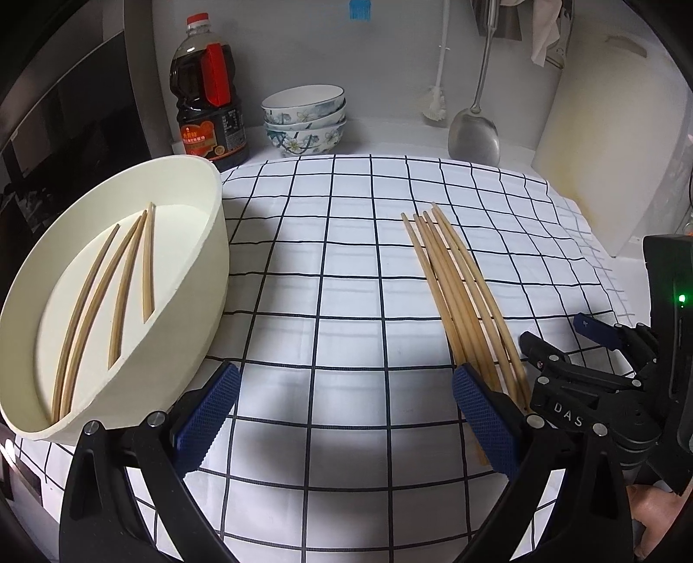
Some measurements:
**Camera distance of the cream oval basin seen at x=203, y=277? Use mm. Digits only.**
128

**Camera distance of the sauce bottle seen at x=210, y=90? Use mm. Digits only.**
243

**Camera distance of the spot at pixel x=315, y=492? Use mm. Digits only.**
116

**Camera distance of the metal spatula seen at x=474, y=138? Use mm. Digits only.**
316

**Camera distance of the spot at pixel x=261, y=359? Use mm. Digits only.**
167

**Camera distance of the spot at pixel x=163, y=374? Use mm. Digits only.**
109

**is the spot at pixel x=343, y=364 behind the spot at pixel x=239, y=299 depth-wise
Write 1 for yes and 0 for no.**
0

**How far off is the spot at pixel x=154, y=328 from whoever took this picture? Use mm. Digits only.**
92

